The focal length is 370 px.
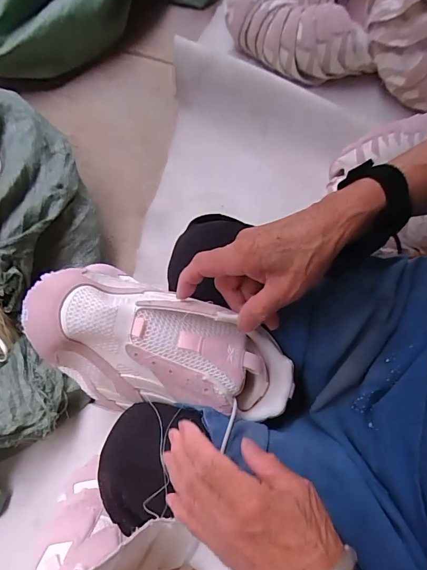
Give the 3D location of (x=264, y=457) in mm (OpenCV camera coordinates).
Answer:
(37, 127, 244)

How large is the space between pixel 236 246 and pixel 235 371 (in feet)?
0.351

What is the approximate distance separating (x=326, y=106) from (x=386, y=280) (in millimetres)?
883

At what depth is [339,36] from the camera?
1.099 meters

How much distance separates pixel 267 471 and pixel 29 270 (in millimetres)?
616

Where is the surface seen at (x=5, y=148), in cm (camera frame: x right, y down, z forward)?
(-37.0, -22.1, 77.7)

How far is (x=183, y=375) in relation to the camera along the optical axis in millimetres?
313

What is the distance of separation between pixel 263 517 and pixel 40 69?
4.103 feet

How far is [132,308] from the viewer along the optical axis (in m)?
0.324

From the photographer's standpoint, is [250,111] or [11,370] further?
[250,111]

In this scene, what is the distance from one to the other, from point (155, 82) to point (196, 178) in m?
0.349

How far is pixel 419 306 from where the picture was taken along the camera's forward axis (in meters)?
0.369

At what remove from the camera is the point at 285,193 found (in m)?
1.214

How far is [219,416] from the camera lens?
313 mm

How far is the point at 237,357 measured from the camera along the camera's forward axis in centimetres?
32.9

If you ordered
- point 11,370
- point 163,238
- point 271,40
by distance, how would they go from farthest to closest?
point 271,40
point 163,238
point 11,370

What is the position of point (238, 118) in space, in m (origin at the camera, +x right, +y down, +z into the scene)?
(0.074, -0.398, 1.094)

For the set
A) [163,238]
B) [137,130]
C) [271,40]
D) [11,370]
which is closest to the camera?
[11,370]

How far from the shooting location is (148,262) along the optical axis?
0.893m

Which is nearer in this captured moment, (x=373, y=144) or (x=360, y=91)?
(x=373, y=144)

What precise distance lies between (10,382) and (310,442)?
1.873 feet

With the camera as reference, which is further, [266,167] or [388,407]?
[266,167]

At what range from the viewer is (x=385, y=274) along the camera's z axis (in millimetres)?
392
